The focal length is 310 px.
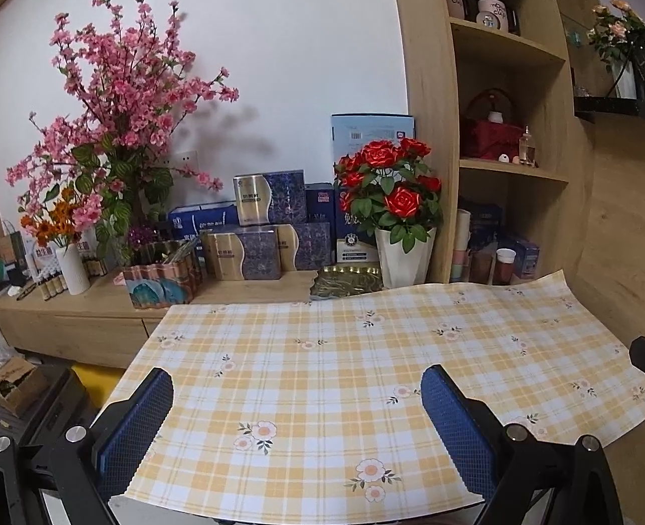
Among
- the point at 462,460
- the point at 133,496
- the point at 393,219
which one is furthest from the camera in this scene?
the point at 393,219

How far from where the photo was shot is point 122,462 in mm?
61

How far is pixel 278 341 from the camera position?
2.074ft

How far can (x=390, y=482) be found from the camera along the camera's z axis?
0.327m

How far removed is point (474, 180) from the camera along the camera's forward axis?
3.371 ft

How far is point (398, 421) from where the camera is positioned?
426mm

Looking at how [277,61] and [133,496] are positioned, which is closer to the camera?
[133,496]

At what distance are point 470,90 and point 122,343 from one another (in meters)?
1.511

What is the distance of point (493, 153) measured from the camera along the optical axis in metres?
0.847

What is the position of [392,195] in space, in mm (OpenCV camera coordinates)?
(164, -155, 694)

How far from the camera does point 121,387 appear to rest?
47.4cm

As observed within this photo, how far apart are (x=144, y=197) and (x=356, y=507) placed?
3.936 feet

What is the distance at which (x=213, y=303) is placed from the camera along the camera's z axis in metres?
0.852

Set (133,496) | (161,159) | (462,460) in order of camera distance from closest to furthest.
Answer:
1. (462,460)
2. (133,496)
3. (161,159)

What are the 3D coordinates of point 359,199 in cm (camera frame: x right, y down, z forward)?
(9.1, -15.4, 74.3)

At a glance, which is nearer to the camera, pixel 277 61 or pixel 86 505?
pixel 86 505

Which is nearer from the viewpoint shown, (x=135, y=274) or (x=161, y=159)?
(x=135, y=274)

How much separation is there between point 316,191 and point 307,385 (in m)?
0.641

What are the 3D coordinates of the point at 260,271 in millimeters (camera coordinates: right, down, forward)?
(-195, 27, 967)

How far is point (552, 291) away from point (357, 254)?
68.3 cm

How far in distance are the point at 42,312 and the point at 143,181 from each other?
0.674 metres

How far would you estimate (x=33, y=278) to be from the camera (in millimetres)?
1007

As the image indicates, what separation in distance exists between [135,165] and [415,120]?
0.933 m
